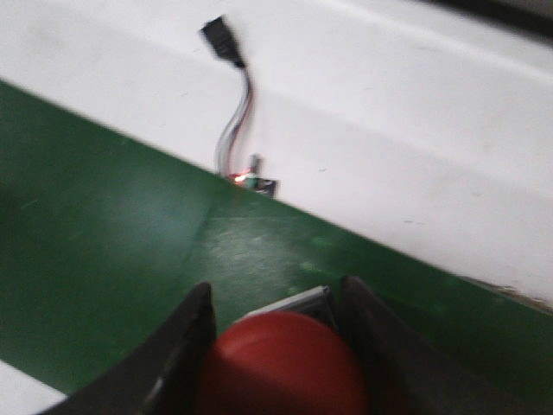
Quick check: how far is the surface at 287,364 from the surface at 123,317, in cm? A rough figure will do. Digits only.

18

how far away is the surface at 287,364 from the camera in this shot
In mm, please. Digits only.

84

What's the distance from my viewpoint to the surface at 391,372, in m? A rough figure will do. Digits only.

0.07

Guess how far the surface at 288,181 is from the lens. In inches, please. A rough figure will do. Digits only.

12

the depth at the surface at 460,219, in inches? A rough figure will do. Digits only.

11

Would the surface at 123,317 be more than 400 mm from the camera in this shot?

No.

